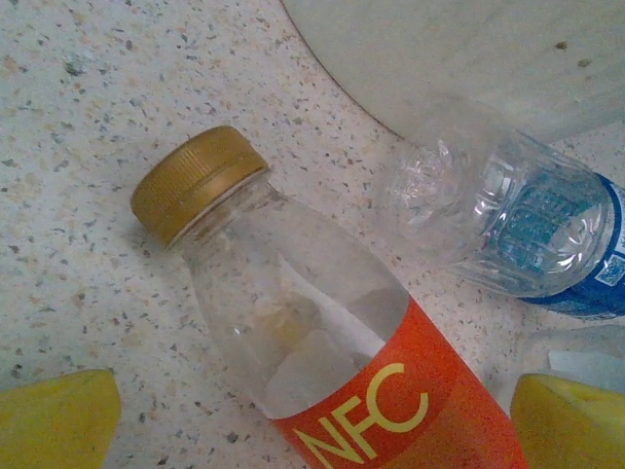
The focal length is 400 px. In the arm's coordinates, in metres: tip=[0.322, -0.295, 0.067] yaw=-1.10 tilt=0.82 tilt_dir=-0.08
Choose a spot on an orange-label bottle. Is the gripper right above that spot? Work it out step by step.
Orange-label bottle: pixel (391, 411)
Spot straight below the gripper: (288, 386)
Gap right in the picture: about 0.022 m
Gap up in the picture: about -0.006 m
Picture right, in the arm's axes = (cos(yaw), sin(yaw)) = (cos(-1.10), sin(-1.10)) = (0.454, -0.891)
Picture up, in the arm's axes = (-sin(yaw), cos(yaw)) = (0.891, 0.454)
Move = gap right * picture right + gap up * picture up = 0.022 * (0.454, -0.891) + (-0.006) * (0.891, 0.454) = (0.005, -0.022) m
New position = tip + move = (0.322, -0.295) + (0.005, -0.022) = (0.327, -0.317) m
Length of the move = sqrt(0.005^2 + (-0.022)^2) = 0.023 m
Lined up (within 0.02 m)? 0.023 >= 0.02, so no
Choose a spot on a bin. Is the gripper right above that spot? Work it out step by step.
Bin: pixel (473, 52)
Spot straight below the gripper: (288, 386)
Gap right in the picture: about 0.058 m
Gap up in the picture: about 0.106 m
Picture right, in the arm's axes = (cos(yaw), sin(yaw)) = (cos(-1.10), sin(-1.10)) = (0.454, -0.891)
Picture up, in the arm's axes = (-sin(yaw), cos(yaw)) = (0.891, 0.454)
Move = gap right * picture right + gap up * picture up = 0.058 * (0.454, -0.891) + 0.106 * (0.891, 0.454) = (0.121, -0.004) m
New position = tip + move = (0.322, -0.295) + (0.121, -0.004) = (0.443, -0.299) m
Length of the move = sqrt(0.121^2 + (-0.004)^2) = 0.121 m
Lined up (within 0.02 m)? 0.121 >= 0.02, so no
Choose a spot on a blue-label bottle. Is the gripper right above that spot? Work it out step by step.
Blue-label bottle: pixel (555, 237)
Spot straight below the gripper: (288, 386)
Gap right in the picture: about 0.105 m
Gap up in the picture: about 0.049 m
Picture right, in the arm's axes = (cos(yaw), sin(yaw)) = (cos(-1.10), sin(-1.10)) = (0.454, -0.891)
Picture up, in the arm's axes = (-sin(yaw), cos(yaw)) = (0.891, 0.454)
Move = gap right * picture right + gap up * picture up = 0.105 * (0.454, -0.891) + 0.049 * (0.891, 0.454) = (0.091, -0.071) m
New position = tip + move = (0.322, -0.295) + (0.091, -0.071) = (0.413, -0.366) m
Length of the move = sqrt(0.091^2 + (-0.071)^2) = 0.115 m
Lined up (within 0.02 m)? 0.115 >= 0.02, so no
